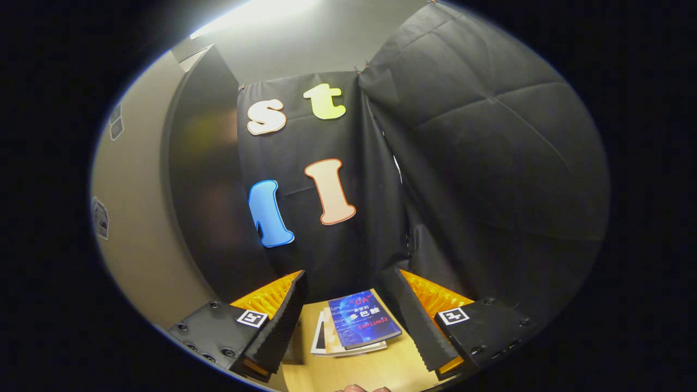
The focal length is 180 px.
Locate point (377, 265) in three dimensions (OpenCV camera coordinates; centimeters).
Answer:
(13.4, 36.6, 80.2)

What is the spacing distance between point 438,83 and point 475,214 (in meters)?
0.45

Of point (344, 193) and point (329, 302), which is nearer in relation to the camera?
point (329, 302)

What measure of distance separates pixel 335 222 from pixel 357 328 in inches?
19.65

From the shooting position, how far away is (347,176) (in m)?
0.78

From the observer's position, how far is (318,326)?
1.545ft

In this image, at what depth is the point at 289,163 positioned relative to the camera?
0.70 metres

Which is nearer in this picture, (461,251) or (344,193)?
(461,251)

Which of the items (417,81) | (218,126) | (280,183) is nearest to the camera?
(218,126)

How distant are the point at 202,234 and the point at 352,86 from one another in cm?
100.9

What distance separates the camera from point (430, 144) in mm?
502

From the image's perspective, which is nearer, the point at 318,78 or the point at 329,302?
the point at 329,302

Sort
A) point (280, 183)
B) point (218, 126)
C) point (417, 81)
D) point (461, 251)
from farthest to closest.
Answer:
point (280, 183)
point (461, 251)
point (417, 81)
point (218, 126)

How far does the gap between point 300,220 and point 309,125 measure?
49.1 cm

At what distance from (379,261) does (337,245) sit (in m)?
0.23

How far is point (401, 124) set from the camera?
61.5 cm

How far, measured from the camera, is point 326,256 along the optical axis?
75.2 cm

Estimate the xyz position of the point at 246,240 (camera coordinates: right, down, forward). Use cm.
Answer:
(-26.8, 12.1, 38.7)

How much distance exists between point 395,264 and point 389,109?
808 mm

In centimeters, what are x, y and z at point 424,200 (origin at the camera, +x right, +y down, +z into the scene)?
(29.8, 0.2, 65.4)

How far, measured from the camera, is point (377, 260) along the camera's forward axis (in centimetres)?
80.2

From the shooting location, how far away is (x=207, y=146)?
10.29 inches

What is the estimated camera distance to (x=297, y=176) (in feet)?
2.35
